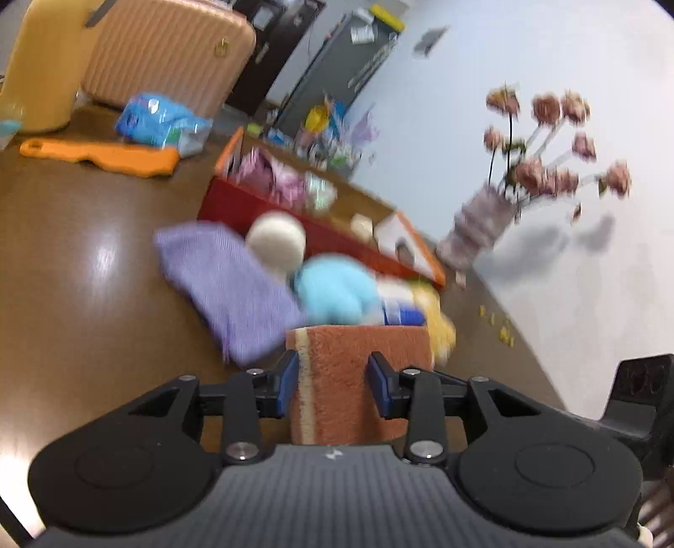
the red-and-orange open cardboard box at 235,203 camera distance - 0.298 metres
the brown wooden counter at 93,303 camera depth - 0.179 metres
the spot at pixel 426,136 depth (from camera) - 1.518 metres
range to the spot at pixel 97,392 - 0.140 metres
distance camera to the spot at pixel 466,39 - 1.400 metres
